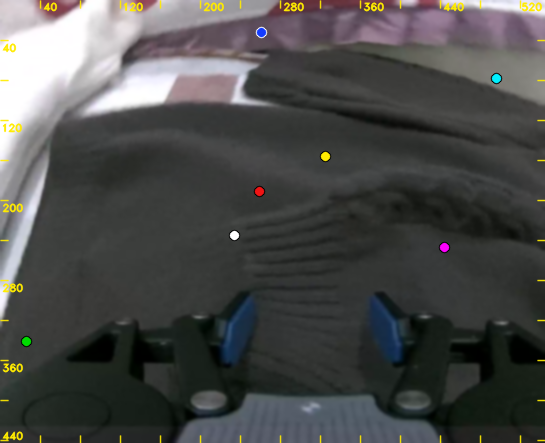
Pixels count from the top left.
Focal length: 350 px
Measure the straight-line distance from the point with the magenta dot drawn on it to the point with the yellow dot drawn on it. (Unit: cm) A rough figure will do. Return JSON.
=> {"result_cm": 11}
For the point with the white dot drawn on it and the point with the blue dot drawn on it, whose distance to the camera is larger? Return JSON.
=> {"result": "point with the blue dot drawn on it"}
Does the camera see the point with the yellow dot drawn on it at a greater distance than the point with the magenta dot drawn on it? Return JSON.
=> {"result": true}
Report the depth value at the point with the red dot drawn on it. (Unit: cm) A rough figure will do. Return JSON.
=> {"result_cm": 24}
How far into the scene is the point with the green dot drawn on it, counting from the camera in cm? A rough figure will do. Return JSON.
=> {"result_cm": 18}
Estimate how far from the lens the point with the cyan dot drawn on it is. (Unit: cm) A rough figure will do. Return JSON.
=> {"result_cm": 36}
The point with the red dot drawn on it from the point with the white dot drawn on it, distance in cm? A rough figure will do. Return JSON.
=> {"result_cm": 4}
